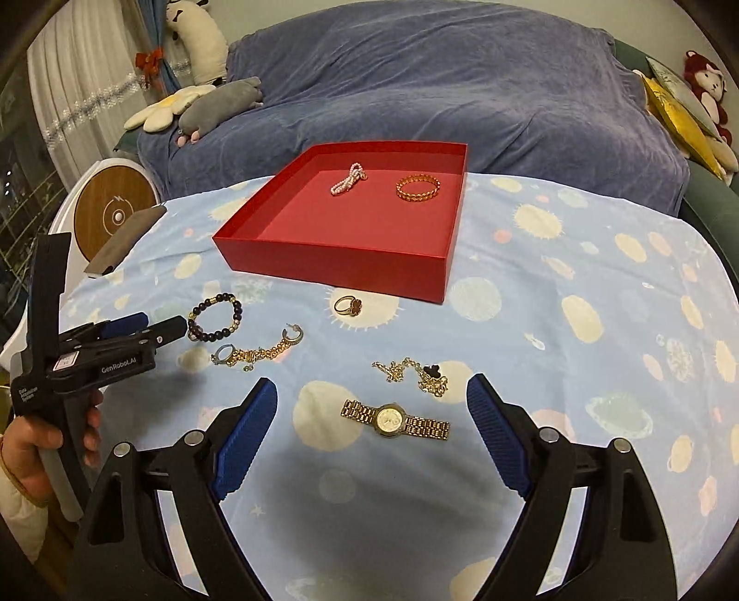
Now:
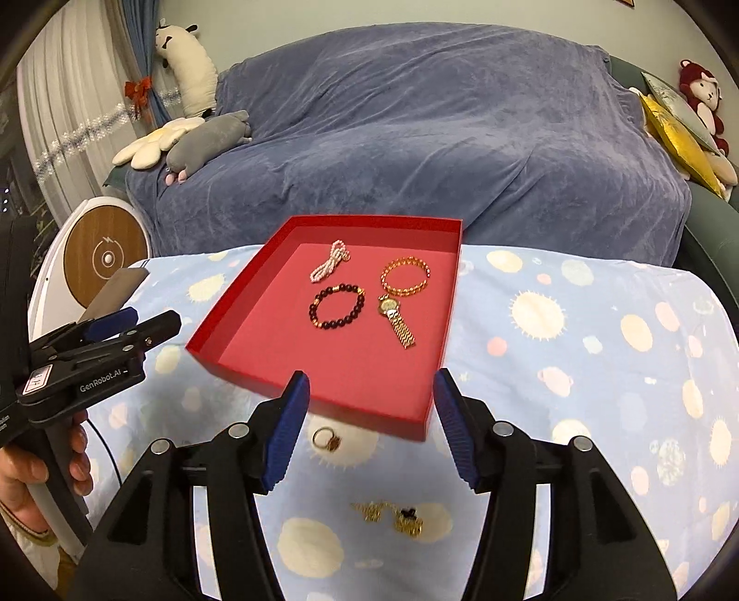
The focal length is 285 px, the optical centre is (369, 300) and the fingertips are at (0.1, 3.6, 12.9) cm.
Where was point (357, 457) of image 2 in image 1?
[378, 319]
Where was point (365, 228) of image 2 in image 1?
[381, 153]
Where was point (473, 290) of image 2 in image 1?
[479, 200]
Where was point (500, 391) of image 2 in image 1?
[509, 270]
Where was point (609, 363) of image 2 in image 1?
[607, 263]
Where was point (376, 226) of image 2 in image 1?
[390, 151]
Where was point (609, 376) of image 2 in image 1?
[608, 273]
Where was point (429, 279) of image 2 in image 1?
[439, 190]
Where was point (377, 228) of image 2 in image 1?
[391, 152]
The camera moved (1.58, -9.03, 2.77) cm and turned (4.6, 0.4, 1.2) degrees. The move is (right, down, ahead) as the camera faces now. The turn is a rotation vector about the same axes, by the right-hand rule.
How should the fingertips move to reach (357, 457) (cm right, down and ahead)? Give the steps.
In image 1: (378, 319)
Lens distortion: too large to triangulate
Depth by eye ≈ 20.0 cm
Right of the camera ≈ -1.0 cm
Down from the camera ≈ 12.4 cm
Offset = (right, down, depth) - fingertips = (-1.0, 12.4, 20.0) - (0.1, 3.6, 12.9) = (-1.1, 8.8, 7.1) cm
Would closing now pinch that exact spot? no
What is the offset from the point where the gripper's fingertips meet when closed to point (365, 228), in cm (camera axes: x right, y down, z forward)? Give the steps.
In image 1: (381, 153)
Lens distortion: too large to triangulate
Depth by eye ≈ 36.5 cm
Right of the camera ≈ -0.6 cm
Down from the camera ≈ -9.4 cm
Offset = (right, down, depth) - fingertips = (-0.6, -9.4, 36.5) - (0.1, 3.6, 12.9) = (-0.7, -13.0, 23.6) cm
Would closing now pinch that exact spot? no
